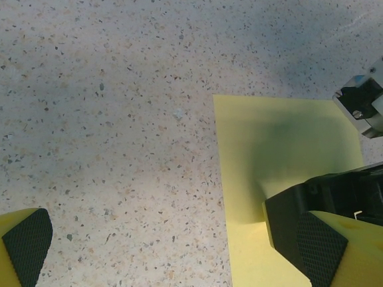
The lateral correction needed for the yellow sheet seen at <290, 135> is to the right.
